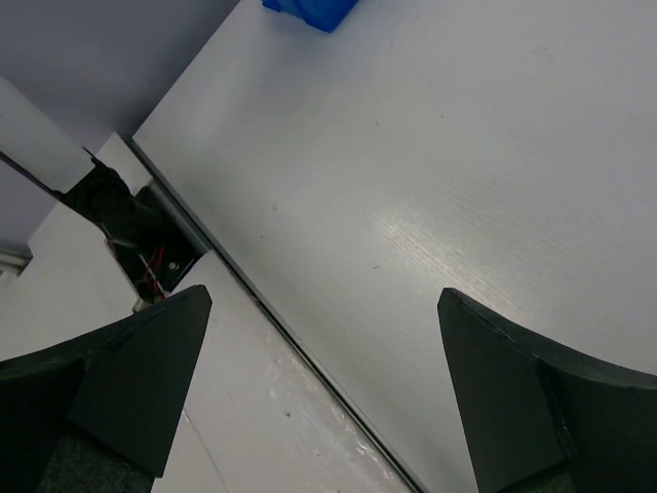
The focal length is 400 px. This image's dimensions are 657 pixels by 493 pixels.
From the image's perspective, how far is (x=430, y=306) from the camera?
0.370m

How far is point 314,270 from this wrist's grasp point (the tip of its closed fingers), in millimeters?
294

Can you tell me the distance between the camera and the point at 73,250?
681 millimetres

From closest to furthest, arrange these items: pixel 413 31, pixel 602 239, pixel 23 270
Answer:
pixel 602 239 → pixel 413 31 → pixel 23 270

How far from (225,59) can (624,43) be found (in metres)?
0.557

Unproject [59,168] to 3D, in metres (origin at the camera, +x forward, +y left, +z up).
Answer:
(0.433, 0.303, 0.081)

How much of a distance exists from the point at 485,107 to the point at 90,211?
1.502 ft

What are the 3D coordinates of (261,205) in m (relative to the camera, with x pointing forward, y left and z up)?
(0.514, 0.097, 0.048)

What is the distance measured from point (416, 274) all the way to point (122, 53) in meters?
0.641

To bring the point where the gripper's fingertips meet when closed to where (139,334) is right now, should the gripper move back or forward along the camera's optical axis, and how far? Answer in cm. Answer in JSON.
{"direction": "back", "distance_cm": 5.1}

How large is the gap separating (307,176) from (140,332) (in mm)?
410

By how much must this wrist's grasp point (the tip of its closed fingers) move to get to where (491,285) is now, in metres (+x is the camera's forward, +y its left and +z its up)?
(0.202, -0.140, -0.017)

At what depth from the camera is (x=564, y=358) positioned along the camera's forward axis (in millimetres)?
81

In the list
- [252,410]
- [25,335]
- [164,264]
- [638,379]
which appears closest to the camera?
[638,379]

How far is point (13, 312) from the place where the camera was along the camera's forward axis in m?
0.702

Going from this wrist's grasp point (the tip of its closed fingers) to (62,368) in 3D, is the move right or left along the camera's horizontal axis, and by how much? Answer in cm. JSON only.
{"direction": "left", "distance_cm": 4.5}

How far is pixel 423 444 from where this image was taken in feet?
1.095

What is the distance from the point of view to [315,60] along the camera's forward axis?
22.11 inches

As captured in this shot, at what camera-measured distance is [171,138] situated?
66.5 cm

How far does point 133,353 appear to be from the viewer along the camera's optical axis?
0.096m

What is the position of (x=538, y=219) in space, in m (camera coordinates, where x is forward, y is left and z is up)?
(0.351, -0.176, 0.021)

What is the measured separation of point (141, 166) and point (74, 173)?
22.3 centimetres

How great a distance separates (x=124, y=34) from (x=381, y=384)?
694 millimetres

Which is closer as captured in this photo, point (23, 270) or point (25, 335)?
point (25, 335)

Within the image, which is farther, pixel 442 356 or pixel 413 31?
pixel 413 31

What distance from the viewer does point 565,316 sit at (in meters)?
0.317

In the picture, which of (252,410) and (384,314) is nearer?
(384,314)
